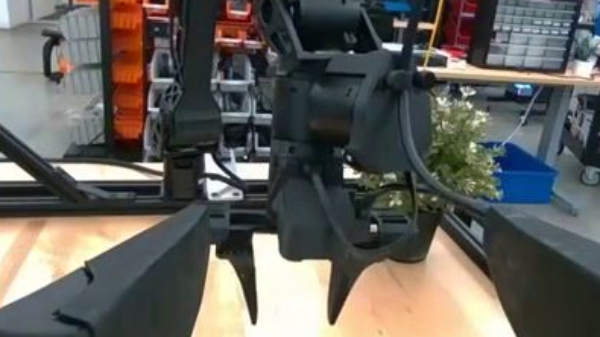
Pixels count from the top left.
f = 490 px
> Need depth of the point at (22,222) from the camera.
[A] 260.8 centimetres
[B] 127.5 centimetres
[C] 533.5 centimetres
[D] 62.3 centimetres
[D] 62.3 centimetres
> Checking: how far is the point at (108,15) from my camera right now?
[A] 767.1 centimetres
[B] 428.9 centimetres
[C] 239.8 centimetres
[C] 239.8 centimetres
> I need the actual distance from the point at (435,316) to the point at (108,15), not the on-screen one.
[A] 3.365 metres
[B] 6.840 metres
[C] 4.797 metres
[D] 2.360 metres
[D] 2.360 metres
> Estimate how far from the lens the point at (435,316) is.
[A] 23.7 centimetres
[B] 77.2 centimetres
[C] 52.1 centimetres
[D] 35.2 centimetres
[C] 52.1 centimetres
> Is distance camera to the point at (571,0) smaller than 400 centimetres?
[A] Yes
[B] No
[A] Yes
